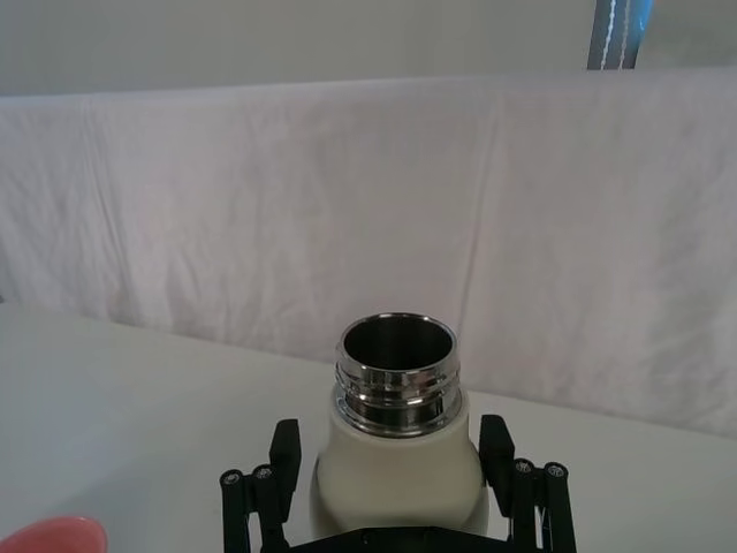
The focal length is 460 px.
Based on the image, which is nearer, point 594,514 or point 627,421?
point 594,514

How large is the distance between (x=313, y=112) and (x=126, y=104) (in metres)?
0.275

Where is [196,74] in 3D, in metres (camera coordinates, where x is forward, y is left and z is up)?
(0.837, 0.328, 0.389)

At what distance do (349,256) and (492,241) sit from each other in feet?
0.553

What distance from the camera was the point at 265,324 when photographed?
636mm

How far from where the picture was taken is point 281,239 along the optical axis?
57.2cm

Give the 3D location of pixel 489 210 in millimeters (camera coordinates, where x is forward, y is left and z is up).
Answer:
(466, -121, 75)

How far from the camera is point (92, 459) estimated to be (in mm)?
406

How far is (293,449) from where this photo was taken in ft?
0.523

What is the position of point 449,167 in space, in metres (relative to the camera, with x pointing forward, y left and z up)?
(0.464, -0.079, 0.119)

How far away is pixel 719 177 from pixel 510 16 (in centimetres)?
37.0

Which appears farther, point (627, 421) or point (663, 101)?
point (627, 421)

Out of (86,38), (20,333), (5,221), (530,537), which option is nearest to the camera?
(530,537)

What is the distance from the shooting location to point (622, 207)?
0.426 m

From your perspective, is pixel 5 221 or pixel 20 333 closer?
pixel 20 333

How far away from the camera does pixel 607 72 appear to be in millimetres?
406

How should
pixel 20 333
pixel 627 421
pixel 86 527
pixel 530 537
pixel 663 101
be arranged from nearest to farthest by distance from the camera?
pixel 530 537 < pixel 86 527 < pixel 663 101 < pixel 627 421 < pixel 20 333

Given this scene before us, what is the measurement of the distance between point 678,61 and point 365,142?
0.414 m

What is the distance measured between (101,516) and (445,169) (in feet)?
1.411

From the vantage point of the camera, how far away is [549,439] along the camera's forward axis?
41.1 cm

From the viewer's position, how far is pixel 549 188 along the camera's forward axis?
440mm

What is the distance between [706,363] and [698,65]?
1.216 ft

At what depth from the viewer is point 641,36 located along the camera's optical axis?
0.546 meters
